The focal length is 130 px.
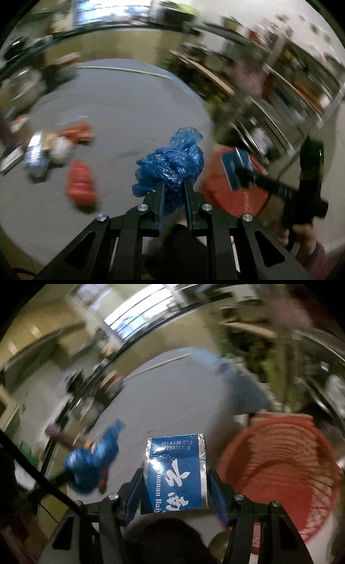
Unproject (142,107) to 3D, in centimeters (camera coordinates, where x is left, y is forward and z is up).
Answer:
(8.4, 36.6, 9.2)

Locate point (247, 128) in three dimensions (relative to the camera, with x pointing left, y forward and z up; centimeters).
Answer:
(-42.6, 68.2, 7.1)

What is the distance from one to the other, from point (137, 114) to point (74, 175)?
0.225 m

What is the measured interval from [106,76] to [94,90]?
0.113m

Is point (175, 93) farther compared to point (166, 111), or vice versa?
point (175, 93)

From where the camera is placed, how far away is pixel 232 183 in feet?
0.629

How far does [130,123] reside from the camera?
0.320 metres

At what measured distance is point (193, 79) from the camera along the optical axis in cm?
107.0

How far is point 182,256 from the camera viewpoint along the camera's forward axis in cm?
17.3

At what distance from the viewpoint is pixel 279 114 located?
553mm

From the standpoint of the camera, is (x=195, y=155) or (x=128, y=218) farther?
(x=195, y=155)

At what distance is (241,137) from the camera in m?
0.622

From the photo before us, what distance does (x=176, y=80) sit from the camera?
1.669 ft

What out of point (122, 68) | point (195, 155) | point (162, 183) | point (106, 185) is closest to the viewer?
point (162, 183)

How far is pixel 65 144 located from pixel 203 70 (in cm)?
81.3

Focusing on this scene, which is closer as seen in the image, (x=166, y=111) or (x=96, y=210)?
(x=96, y=210)

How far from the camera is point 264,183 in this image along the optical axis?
0.137m

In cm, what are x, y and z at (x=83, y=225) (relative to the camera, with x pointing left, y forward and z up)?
(15.5, 15.6, -14.4)

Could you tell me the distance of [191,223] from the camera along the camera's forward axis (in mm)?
66

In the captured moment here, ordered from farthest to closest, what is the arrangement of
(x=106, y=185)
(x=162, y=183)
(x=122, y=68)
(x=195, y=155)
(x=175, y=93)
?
(x=122, y=68), (x=175, y=93), (x=106, y=185), (x=195, y=155), (x=162, y=183)

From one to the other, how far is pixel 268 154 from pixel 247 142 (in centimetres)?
12.7

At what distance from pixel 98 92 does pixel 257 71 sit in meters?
0.650

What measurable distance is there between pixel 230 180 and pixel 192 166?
0.357ft
